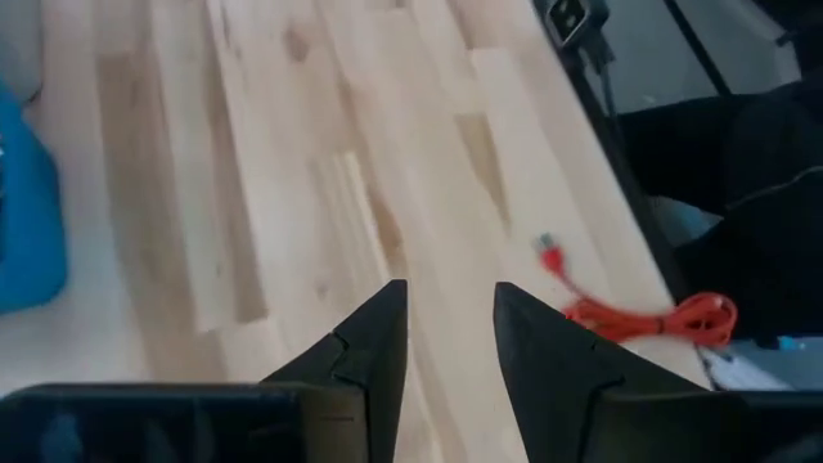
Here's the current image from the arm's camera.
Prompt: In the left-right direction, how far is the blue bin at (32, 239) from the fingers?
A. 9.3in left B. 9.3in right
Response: A

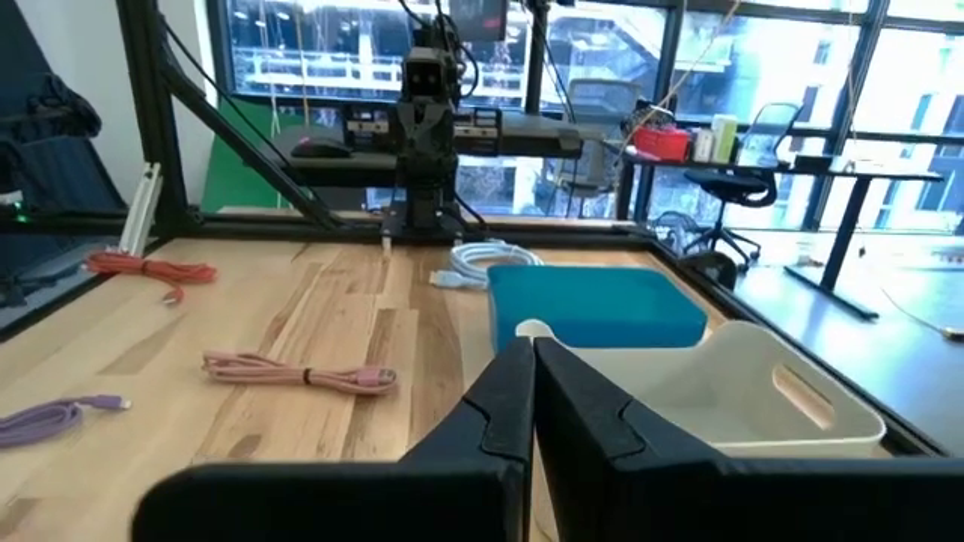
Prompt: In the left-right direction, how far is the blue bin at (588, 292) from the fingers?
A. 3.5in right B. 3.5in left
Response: A

